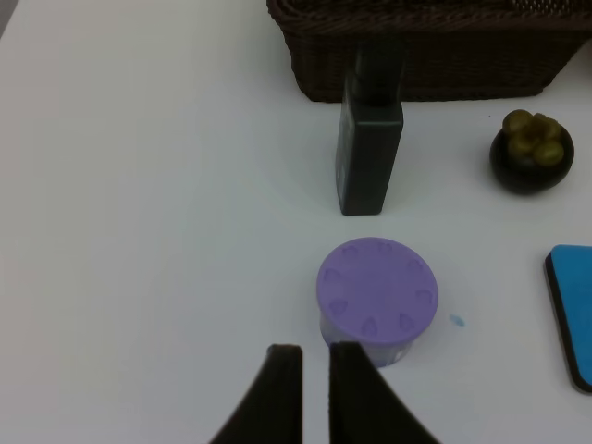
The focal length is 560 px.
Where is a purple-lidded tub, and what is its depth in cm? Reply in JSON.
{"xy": [376, 289], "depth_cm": 35.1}
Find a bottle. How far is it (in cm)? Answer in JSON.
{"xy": [371, 129], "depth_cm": 36.9}
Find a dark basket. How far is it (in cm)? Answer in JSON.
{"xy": [472, 48], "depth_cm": 46.3}
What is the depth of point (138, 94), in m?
0.53
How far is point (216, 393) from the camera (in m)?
0.36
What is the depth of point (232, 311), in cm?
39.7
